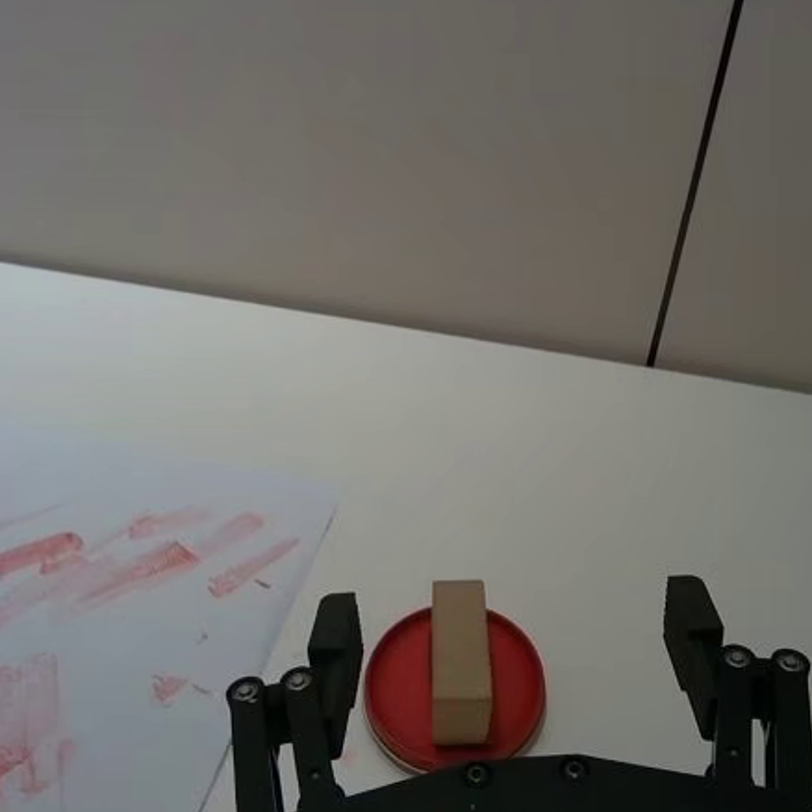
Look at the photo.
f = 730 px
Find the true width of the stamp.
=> 1.9 cm
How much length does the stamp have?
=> 5.4 cm
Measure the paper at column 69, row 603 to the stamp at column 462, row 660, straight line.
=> 16.4 cm
